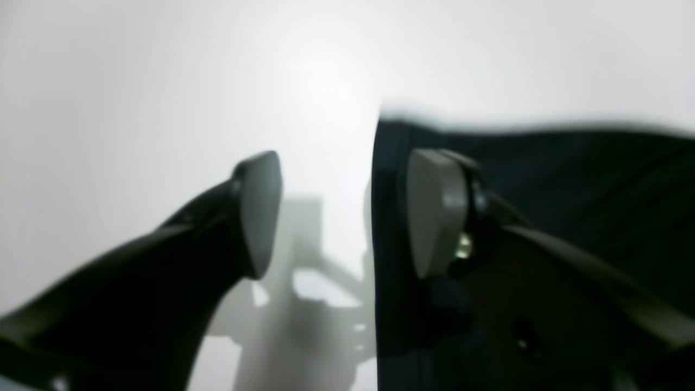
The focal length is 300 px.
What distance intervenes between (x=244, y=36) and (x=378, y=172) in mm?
114

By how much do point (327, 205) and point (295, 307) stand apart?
6.0cm

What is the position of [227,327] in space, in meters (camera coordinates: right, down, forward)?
(-0.072, 0.073, 0.167)

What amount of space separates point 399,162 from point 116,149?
0.550ft

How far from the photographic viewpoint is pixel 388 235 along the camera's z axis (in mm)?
165

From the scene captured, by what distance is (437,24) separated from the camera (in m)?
0.17

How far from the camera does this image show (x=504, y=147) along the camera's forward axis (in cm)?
16.4

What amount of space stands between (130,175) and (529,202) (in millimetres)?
227

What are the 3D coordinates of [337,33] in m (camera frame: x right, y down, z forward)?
(-0.009, -0.097, 0.173)

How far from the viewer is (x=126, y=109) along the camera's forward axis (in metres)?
0.17

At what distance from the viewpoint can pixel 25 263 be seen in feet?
0.56

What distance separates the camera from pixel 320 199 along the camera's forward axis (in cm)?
16.9

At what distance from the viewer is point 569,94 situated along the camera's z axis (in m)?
0.17

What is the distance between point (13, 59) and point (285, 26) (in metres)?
0.17

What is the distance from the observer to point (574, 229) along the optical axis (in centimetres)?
15.5

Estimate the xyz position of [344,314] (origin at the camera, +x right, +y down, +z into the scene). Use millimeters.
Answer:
(-5, 65, 165)

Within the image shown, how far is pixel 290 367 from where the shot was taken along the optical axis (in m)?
0.16

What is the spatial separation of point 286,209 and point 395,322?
0.282 ft
